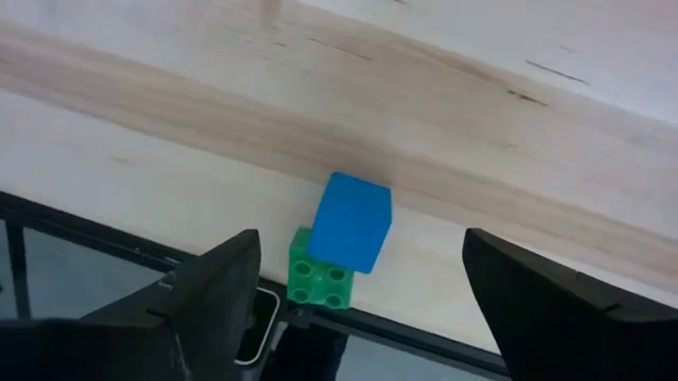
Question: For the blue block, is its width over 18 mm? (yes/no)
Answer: Yes

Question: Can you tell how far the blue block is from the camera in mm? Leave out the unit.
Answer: 143

